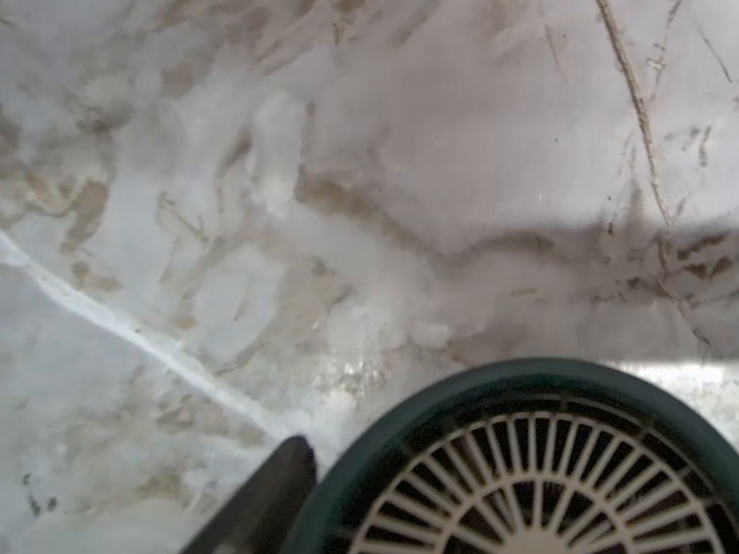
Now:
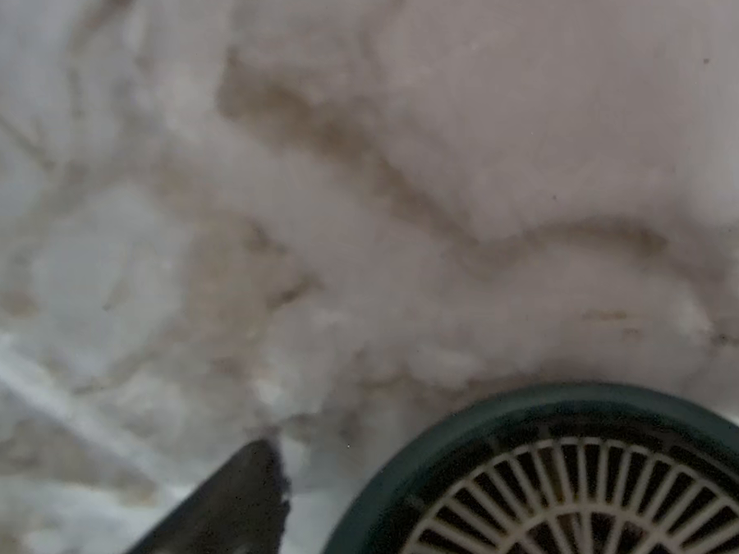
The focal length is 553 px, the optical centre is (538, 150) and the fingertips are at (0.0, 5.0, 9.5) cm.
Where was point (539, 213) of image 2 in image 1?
[476, 235]
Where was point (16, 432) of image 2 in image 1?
[181, 403]
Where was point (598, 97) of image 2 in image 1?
[500, 166]
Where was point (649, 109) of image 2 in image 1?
[529, 169]
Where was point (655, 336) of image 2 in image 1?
[556, 301]
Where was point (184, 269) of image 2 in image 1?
[278, 291]
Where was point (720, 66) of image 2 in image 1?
[565, 142]
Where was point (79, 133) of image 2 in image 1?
[221, 220]
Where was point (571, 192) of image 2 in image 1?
[493, 220]
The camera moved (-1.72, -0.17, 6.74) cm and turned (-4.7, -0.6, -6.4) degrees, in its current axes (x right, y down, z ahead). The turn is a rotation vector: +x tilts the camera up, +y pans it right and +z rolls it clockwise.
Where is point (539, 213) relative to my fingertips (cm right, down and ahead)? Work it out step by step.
Match in image 1: (476, 235)
Lens distortion: small
Without the rotation = (476, 235) rotated by (4.7, 0.6, 6.4) degrees = (476, 182)
Disparity in x = 476 - 539 = -63 px
Pixels from centre = 476 - 538 = -62 px
Depth = (focal length * move right - pixels from centre * move ahead) / disparity = (553 * (-1.72) - (-62) * 6.74) / (-63) = (-951.16 - (-417.88)) / (-63) = -533.28 / (-63) = 8.5 cm
Right of the camera = (x - centre x) * depth / focal length = (539 - 538) * 8.5 / 553 = 0.0 cm
Down from the camera = (y - centre y) * depth / focal length = (213 - 150) * 8.5 / 553 = 1.0 cm
Offset = (right, down, depth) - fingertips = (0.0, 1.0, 8.5) - (0.0, 5.0, 9.5) = (0.0, -4.0, -1.0) cm
Is that point where the fingertips would close? no
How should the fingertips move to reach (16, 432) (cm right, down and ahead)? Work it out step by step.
Match in image 1: (181, 403)
Lens distortion: small
Without the rotation = (181, 403) rotated by (4.7, 0.6, 6.4) degrees = (177, 310)
Disparity in x = 177 - 16 = 161 px
Pixels from centre = 177 - 538 = -361 px
Depth = (focal length * move right - pixels from centre * move ahead) / disparity = (553 * (-1.72) - (-361) * 6.74) / 161 = (-951.16 - (-2433.14)) / 161 = 1481.98 / 161 = 9.2 cm
Right of the camera ~ -8.7 cm
Down from the camera ~ 4.4 cm
Offset = (right, down, depth) - fingertips = (-8.7, 4.4, 9.2) - (0.0, 5.0, 9.5) = (-8.7, -0.6, -0.3) cm
Is that point where the fingertips would close? no
